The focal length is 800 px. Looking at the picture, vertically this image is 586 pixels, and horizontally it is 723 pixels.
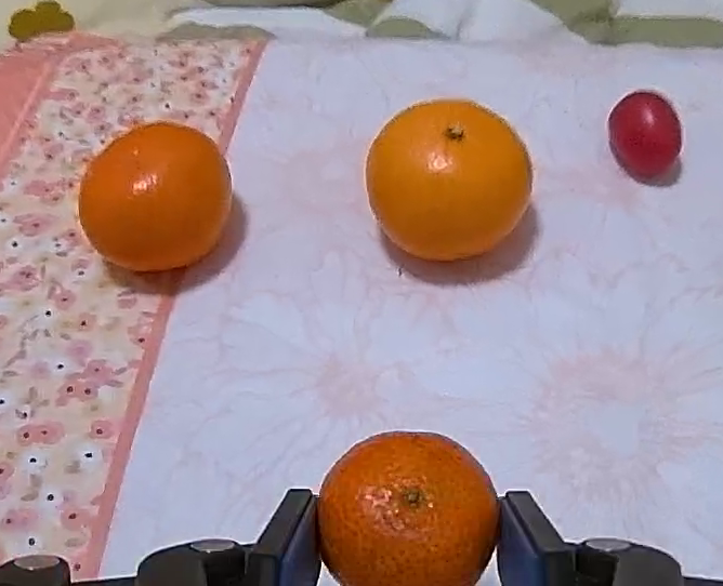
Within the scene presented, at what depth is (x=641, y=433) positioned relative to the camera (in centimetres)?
24.3

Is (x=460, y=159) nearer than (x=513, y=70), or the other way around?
(x=460, y=159)

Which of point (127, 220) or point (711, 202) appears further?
point (711, 202)

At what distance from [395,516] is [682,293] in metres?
0.19

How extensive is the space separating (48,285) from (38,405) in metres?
0.06

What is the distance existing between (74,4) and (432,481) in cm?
75.2

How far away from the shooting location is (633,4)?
2.385ft

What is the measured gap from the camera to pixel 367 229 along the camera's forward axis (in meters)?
0.31

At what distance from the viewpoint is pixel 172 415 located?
26.4cm

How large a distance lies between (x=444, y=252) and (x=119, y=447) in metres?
0.13

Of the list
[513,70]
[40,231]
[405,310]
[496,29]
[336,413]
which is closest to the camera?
[336,413]

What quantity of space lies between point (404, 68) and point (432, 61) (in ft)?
0.05

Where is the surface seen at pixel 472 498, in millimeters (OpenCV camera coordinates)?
(18, 34, 131)

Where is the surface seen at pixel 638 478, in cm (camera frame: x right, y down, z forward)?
(8.5, 5.7, 23.4)

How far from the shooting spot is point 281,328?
28.2cm

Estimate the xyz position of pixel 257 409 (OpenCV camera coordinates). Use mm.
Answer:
(-34, 38, 263)

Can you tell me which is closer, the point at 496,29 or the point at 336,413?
the point at 336,413

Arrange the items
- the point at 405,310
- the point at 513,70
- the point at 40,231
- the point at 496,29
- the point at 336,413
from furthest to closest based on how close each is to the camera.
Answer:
the point at 496,29 > the point at 513,70 > the point at 40,231 > the point at 405,310 > the point at 336,413

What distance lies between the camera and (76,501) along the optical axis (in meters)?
0.25

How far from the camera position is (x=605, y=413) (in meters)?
0.25

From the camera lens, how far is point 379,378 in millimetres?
266

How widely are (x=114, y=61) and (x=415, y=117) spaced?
0.20 meters

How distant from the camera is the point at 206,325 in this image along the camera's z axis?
0.936ft
